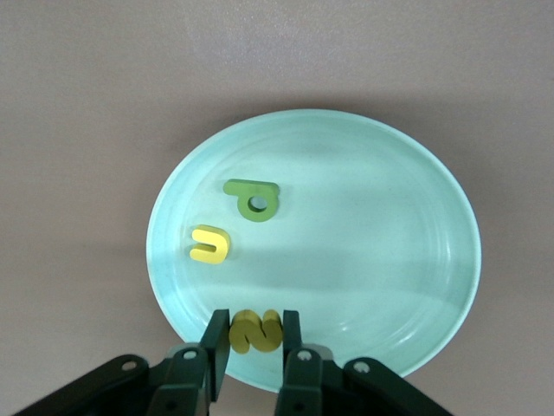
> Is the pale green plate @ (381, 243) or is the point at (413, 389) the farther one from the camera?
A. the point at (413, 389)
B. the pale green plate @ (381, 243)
B
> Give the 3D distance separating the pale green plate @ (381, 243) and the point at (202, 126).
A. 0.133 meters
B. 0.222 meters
A
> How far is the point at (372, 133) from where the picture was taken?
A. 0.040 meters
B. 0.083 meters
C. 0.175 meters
C
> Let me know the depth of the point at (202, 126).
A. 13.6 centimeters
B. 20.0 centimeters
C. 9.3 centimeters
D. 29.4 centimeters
B
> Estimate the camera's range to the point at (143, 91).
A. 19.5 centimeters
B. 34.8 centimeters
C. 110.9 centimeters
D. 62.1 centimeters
A
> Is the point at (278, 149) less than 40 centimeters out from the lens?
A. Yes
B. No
A
